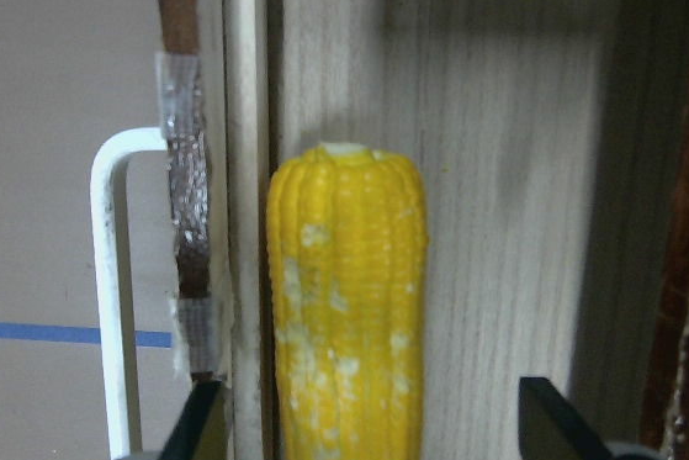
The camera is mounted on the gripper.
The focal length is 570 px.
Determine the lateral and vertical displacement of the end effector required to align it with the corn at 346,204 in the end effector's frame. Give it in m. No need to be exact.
0.01 m left / 0.05 m up
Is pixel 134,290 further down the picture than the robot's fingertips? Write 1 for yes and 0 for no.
0
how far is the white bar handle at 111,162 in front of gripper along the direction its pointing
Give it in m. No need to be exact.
0.03 m
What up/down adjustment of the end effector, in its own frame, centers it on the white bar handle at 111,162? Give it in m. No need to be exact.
0.07 m up
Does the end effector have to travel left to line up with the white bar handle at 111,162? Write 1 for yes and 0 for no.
1
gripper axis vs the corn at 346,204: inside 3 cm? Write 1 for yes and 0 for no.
0
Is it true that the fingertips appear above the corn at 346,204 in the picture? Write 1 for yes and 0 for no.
0
